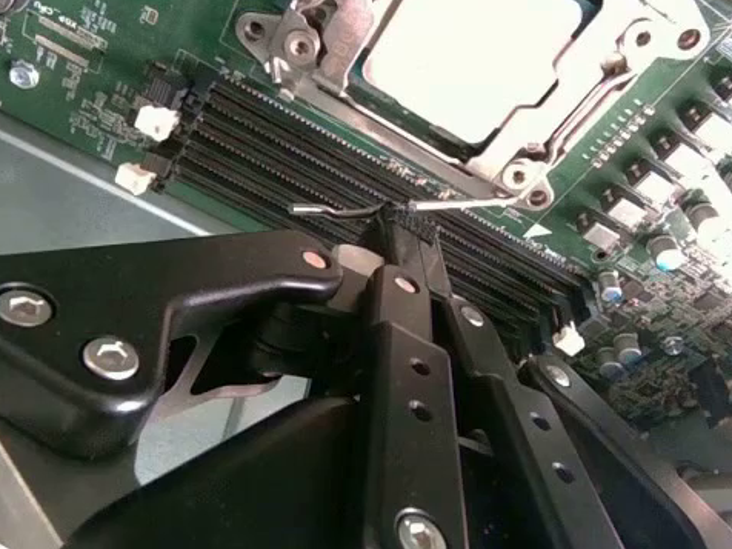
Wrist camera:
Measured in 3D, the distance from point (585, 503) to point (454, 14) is 0.112 m.
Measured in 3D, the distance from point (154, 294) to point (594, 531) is 0.066 m.
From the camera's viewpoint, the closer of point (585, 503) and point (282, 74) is point (585, 503).
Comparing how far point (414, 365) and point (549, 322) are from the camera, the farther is point (549, 322).
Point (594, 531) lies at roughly 0.075 m from the camera.
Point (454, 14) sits 0.144 m from the camera.
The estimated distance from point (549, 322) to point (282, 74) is 0.117 m.
